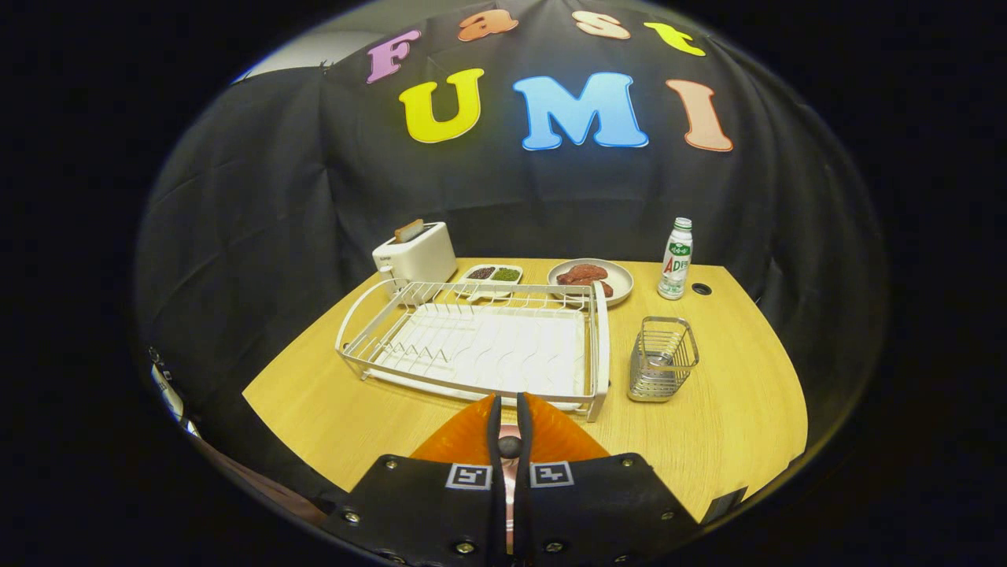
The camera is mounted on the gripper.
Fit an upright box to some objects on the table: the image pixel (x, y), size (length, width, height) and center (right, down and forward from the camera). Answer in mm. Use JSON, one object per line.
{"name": "metal wire basket", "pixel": [665, 353], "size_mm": [195, 96, 82], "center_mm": [236, 100, 309]}
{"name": "white dish rack", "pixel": [466, 341], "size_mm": [518, 356, 87], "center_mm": [-99, 70, 448]}

